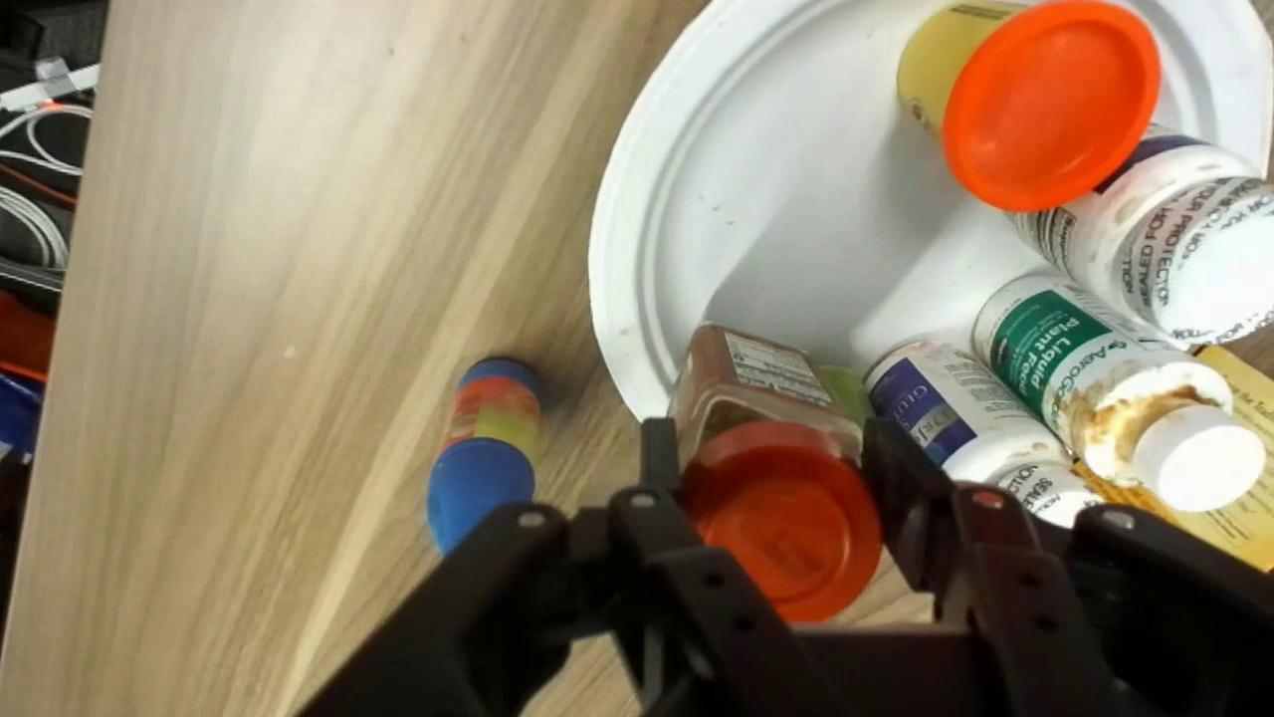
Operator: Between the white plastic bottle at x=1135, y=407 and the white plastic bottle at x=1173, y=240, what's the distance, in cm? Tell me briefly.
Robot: Around 5.5 cm, point to point.
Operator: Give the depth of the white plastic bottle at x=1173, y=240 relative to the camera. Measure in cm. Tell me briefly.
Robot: Close to 17.4 cm.
